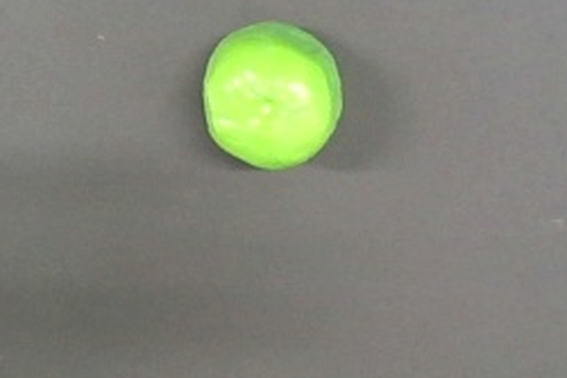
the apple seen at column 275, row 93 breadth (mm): 74
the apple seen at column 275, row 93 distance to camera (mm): 444
